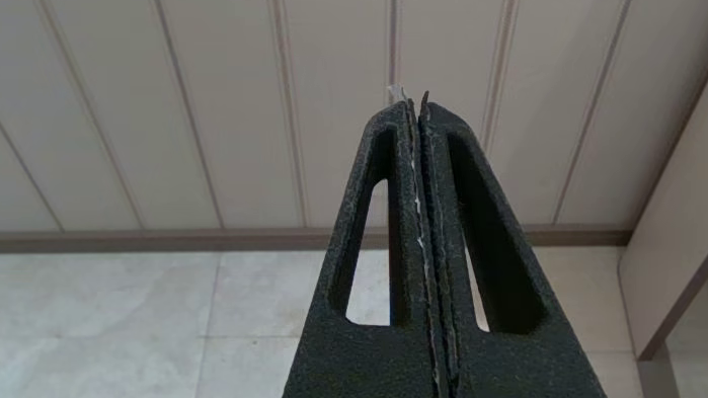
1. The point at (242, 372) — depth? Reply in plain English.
The point at (242, 372) sits about 91.2 centimetres away.
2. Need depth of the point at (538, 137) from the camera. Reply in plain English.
84.8 centimetres.
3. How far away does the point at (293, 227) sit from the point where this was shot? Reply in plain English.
The depth is 100.9 centimetres.
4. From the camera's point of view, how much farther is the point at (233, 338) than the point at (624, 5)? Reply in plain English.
Approximately 25.6 centimetres.
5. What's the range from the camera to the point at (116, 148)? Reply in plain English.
Roughly 85.6 centimetres from the viewpoint.
